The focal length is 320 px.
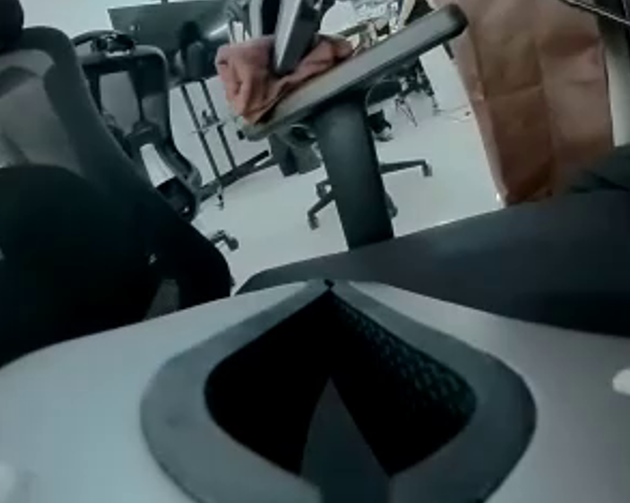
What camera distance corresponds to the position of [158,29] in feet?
7.04

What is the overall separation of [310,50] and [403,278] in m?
0.24

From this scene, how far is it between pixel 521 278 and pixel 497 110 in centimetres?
47.1

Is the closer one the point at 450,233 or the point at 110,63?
the point at 450,233

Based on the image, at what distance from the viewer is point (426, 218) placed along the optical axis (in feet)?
4.46

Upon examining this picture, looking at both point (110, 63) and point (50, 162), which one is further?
point (110, 63)

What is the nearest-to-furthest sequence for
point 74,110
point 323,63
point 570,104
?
point 323,63, point 74,110, point 570,104

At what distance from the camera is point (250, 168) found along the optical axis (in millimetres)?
3093

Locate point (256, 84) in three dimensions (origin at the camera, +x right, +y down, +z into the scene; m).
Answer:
(-0.058, -0.153, 0.275)

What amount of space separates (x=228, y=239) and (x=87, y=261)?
1474 millimetres

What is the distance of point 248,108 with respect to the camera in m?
0.28

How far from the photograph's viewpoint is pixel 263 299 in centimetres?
10.6

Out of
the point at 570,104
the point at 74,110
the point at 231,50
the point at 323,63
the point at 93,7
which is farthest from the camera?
the point at 93,7

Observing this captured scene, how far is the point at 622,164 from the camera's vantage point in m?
0.21

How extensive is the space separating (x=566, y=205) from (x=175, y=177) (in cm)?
128.7

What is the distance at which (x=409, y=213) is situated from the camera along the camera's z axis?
1438mm

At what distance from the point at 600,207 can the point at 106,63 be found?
1.37 metres

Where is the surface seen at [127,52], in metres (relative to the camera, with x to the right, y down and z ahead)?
(-0.743, -0.699, 0.983)

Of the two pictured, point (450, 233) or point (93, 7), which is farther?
point (93, 7)

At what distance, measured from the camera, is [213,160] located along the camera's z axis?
9.336 ft

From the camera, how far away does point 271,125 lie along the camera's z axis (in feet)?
1.02

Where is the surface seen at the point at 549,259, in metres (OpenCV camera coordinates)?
(0.155, 0.015, 0.196)

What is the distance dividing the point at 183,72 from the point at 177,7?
23.47 inches
